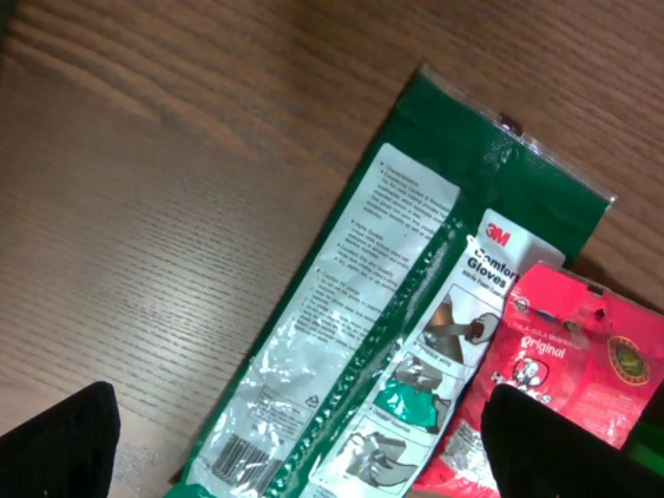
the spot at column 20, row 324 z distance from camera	25.4cm
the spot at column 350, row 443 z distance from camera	27.5cm
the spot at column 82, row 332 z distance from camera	25.9cm
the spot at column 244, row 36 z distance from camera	23.5cm
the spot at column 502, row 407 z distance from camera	8.9cm
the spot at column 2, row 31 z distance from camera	21.7cm
